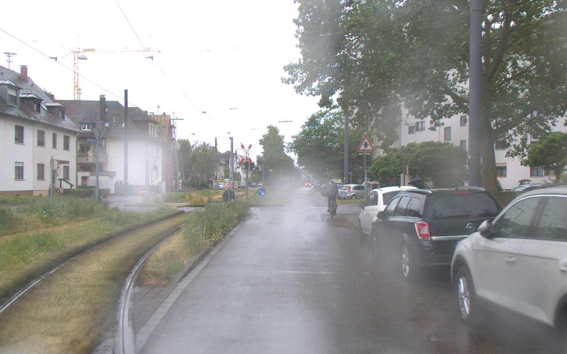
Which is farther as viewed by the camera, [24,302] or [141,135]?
[141,135]

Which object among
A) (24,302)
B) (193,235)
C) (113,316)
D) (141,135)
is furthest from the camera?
(141,135)

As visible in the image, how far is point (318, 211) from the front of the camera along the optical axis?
2583 centimetres

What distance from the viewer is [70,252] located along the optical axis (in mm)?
12131

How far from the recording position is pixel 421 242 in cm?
886

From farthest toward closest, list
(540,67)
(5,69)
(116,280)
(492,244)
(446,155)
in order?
(5,69)
(446,155)
(540,67)
(116,280)
(492,244)

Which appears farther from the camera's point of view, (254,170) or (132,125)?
(132,125)

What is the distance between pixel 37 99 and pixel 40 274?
44131mm

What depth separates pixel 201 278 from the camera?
9032 mm

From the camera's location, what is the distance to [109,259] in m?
10.7

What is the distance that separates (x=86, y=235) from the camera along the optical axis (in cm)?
1485

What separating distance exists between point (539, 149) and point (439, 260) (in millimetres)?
37053

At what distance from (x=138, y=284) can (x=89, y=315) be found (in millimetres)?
2540

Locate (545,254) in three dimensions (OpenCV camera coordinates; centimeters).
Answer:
(218, 62, 469)

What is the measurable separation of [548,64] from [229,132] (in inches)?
1089

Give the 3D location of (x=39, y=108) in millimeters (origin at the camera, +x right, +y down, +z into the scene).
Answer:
(-21571, -5752, 50075)

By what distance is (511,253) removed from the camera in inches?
212

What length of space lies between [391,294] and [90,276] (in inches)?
182

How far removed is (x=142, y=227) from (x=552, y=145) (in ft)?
111

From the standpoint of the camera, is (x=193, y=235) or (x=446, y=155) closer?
(x=193, y=235)

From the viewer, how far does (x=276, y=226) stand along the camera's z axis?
39221 mm

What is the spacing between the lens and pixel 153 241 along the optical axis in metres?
14.1

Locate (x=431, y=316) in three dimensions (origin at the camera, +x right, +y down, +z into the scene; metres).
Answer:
(2.24, 2.01, 8.50)
